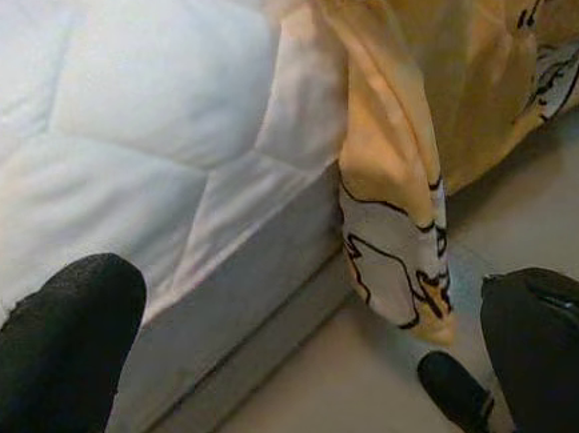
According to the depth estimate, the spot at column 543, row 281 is 0.088 meters from the camera.
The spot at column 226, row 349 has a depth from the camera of 0.510 meters.
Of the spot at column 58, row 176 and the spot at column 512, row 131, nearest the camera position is the spot at column 58, row 176.
